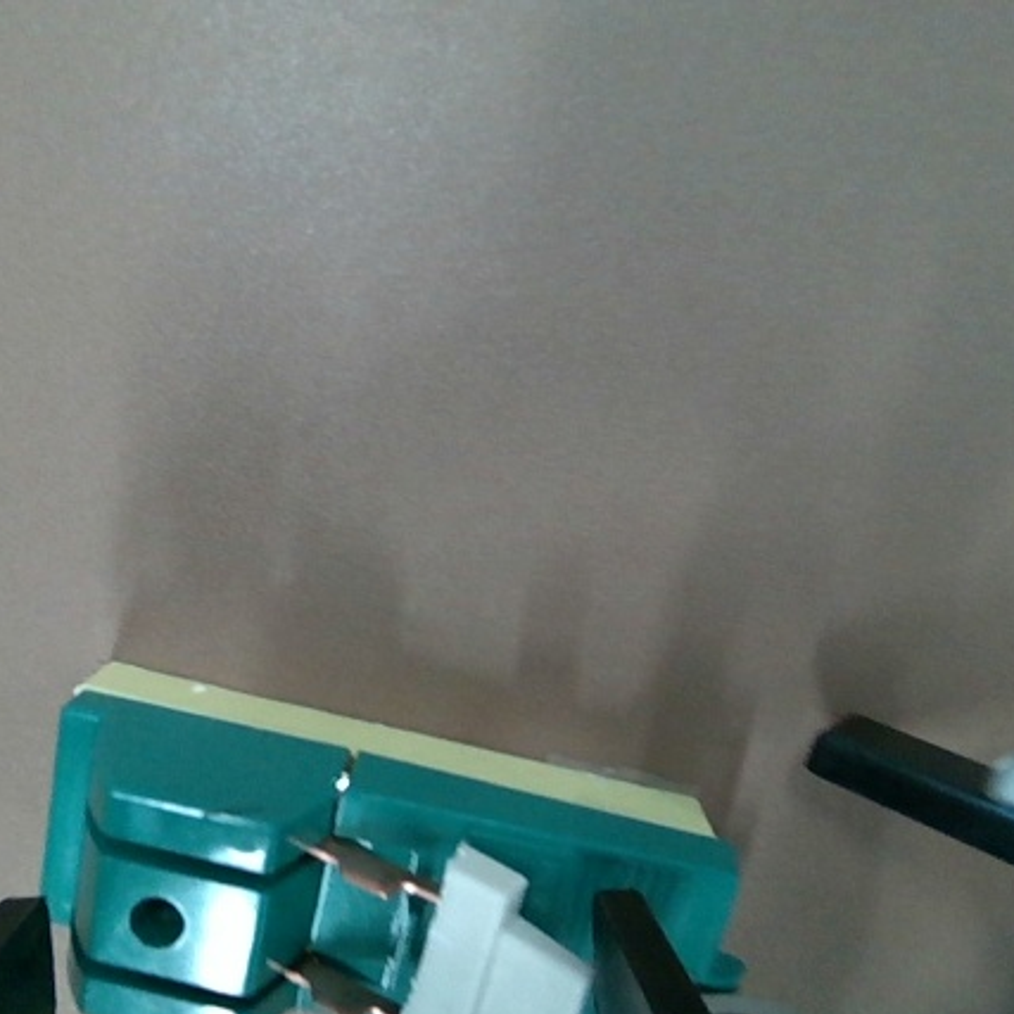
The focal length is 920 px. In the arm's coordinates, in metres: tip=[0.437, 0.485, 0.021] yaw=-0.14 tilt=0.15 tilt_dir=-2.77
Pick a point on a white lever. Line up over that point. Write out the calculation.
White lever: pixel (488, 1012)
Where the gripper would land: (324, 908)
Error right in the picture ≈ 0.029 m
Error up in the picture ≈ 0.001 m
Picture right, in the arm's axes = (cos(yaw), sin(yaw)) = (cos(-0.14), sin(-0.14)) = (0.990, -0.140)
Picture up, in the arm's axes = (-sin(yaw), cos(yaw)) = (0.140, 0.990)
Move = error right · picture right + error up · picture up = 0.029 · (0.990, -0.140) + 0.001 · (0.140, 0.990) = (0.029, -0.003) m
Goal = tip + move = (0.437, 0.485) + (0.029, -0.003) = (0.466, 0.482) m
Distance to move = √(0.029² + (-0.003)²) = 0.029 m
Lined up to begin with (within 0.02 m)? 0.029 ≥ 0.02, so no
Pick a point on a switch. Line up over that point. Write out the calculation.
Switch: pixel (214, 834)
Where the gripper would land: (324, 908)
Error right in the picture ≈ -0.013 m
Error up in the picture ≈ 0.024 m
Picture right, in the arm's axes = (cos(yaw), sin(yaw)) = (cos(-0.14), sin(-0.14)) = (0.990, -0.140)
Picture up, in the arm's axes = (-sin(yaw), cos(yaw)) = (0.140, 0.990)
Move = error right · picture right + error up · picture up = -0.013 · (0.990, -0.140) + 0.024 · (0.140, 0.990) = (-0.010, 0.026) m
Goal = tip + move = (0.437, 0.485) + (-0.010, 0.026) = (0.427, 0.511) m
Distance to move = √((-0.010)² + 0.026²) = 0.028 m
Lined up to begin with (within 0.02 m)? 0.028 ≥ 0.02, so no
